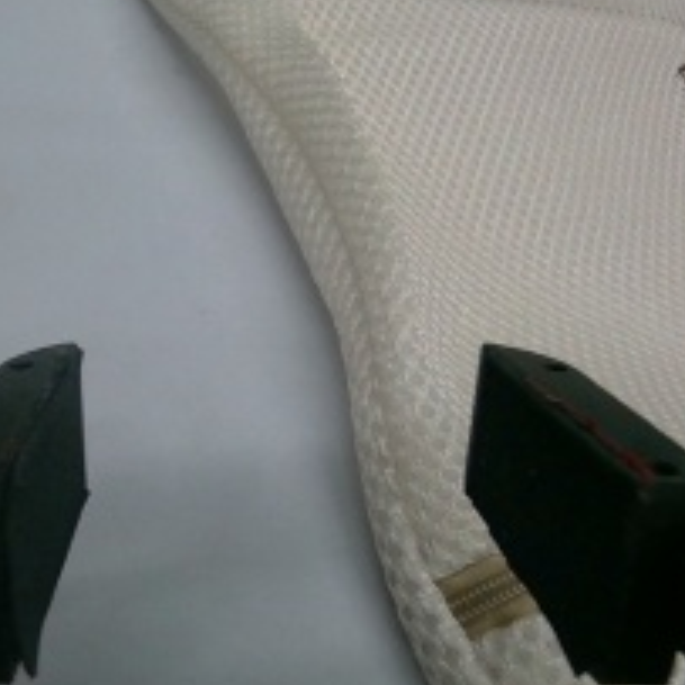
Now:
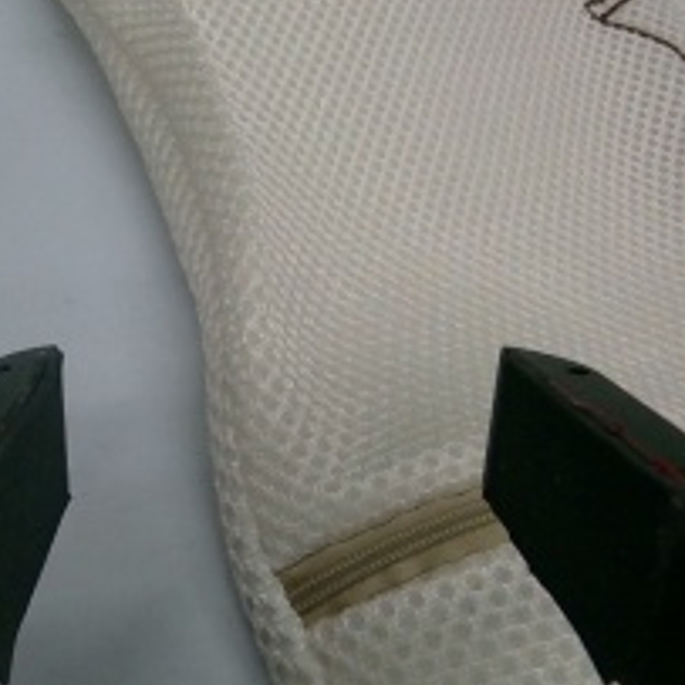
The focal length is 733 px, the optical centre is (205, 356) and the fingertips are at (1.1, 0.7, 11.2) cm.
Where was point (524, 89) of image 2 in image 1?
[628, 143]
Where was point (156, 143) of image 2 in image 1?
[287, 167]
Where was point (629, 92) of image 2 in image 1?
out of view
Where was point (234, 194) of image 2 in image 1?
[378, 212]
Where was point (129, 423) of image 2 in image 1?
[269, 427]
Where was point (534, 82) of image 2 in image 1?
[637, 137]
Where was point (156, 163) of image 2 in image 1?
[287, 186]
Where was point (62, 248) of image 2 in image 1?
[198, 262]
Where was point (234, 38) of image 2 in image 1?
[359, 76]
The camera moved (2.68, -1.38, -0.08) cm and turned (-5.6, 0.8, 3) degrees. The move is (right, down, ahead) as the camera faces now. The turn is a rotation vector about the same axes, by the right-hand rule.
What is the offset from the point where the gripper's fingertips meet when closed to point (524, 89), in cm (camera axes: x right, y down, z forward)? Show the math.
Same point in image 1: (628, 143)
Lens distortion: small
With the camera's turn undone = (628, 143) rotated by (5.6, -0.8, -3) degrees = (615, 42)
Shift in x = 615 - 524 = 91 px
Pixels from centre = 615 - 205 = 410 px
Depth = (focal length · move right - pixels from centre · move ahead) / shift = (733 · 2.68 - 410 · (-0.08)) / 91 = (1964.44 - (-32.8)) / 91 = 1997.24 / 91 = 21.9 cm
Right of the camera = (x - centre x) · depth / focal length = (524 - 205) · 21.9 / 733 = 9.5 cm
Down from the camera = (y - centre y) · depth / focal length = (89 - 356) · 21.9 / 733 = -8.0 cm
Offset = (right, down, depth) - fingertips = (9.5, -8.0, 21.9) - (1.1, 0.7, 11.2) = (8.4, -8.7, 10.7) cm
Between the fingers? no
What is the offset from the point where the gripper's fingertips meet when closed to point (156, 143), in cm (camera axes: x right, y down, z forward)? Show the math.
Same point in image 1: (287, 167)
Lens distortion: small
With the camera's turn undone = (287, 167) rotated by (5.6, -0.8, -3) degrees = (267, 85)
Shift in x = 267 - 156 = 111 px
Pixels from centre = 267 - 205 = 62 px
Depth = (focal length · move right - pixels from centre · move ahead) / shift = (733 · 2.68 - 62 · (-0.08)) / 111 = (1964.44 - (-4.96)) / 111 = 1969.4 / 111 = 17.7 cm
Right of the camera = (x - centre x) · depth / focal length = (156 - 205) · 17.7 / 733 = -1.2 cm
Down from the camera = (y - centre y) · depth / focal length = (143 - 356) · 17.7 / 733 = -5.1 cm
Offset = (right, down, depth) - fingertips = (-1.2, -5.1, 17.7) - (1.1, 0.7, 11.2) = (-2.3, -5.8, 6.5) cm
Between the fingers? no
